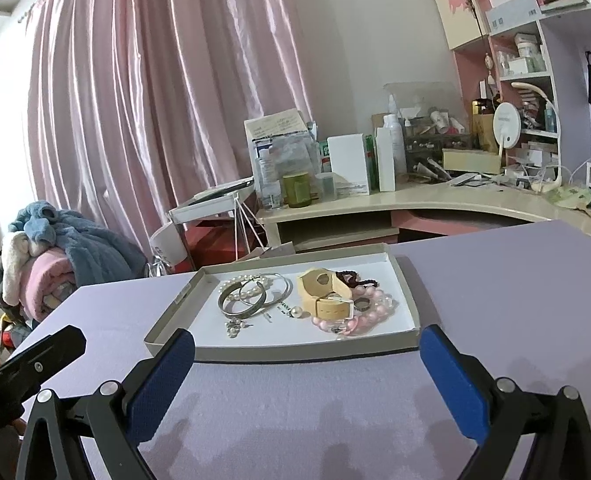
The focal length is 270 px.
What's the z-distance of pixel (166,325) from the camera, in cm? 31.1 cm.
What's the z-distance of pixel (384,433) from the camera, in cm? 15.0 cm.
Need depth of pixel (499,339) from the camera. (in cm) 19.3 cm.
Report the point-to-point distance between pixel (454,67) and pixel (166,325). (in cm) 138.9 cm.
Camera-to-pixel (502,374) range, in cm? 15.7 cm.
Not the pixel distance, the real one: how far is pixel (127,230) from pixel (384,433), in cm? 134.0 cm.
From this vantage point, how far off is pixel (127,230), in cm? 114.0 cm.
